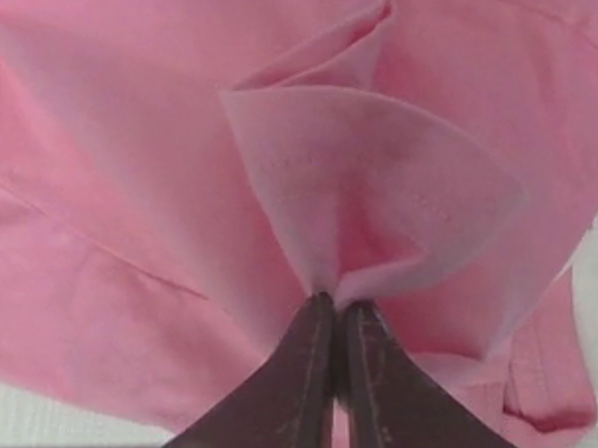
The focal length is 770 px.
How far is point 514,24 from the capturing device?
0.215 metres

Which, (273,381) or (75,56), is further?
(75,56)

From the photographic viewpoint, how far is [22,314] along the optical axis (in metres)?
0.279

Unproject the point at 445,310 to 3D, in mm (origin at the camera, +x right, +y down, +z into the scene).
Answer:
(34, 20, 175)

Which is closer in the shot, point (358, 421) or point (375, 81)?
point (358, 421)

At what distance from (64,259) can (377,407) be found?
201 millimetres

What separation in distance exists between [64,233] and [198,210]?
0.073m

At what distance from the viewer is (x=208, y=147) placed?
0.714ft

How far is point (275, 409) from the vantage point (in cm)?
9.0

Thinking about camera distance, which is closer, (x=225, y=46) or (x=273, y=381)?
(x=273, y=381)

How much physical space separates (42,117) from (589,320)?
7.49 inches

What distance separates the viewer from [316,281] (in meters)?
0.147

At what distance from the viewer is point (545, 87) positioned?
0.216 metres

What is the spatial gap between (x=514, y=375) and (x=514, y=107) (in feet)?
0.294

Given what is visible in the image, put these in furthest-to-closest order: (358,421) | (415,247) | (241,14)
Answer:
(241,14) > (415,247) > (358,421)

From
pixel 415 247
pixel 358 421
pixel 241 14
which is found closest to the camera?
pixel 358 421

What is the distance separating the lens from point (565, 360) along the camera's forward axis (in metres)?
0.252

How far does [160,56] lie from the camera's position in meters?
0.221

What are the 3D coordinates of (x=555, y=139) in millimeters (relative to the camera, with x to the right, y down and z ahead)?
(74, -24, 217)

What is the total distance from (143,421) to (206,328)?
41mm

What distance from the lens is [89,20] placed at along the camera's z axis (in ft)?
0.729

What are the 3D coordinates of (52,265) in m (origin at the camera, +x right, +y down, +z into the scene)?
(-0.085, 0.014, 0.271)
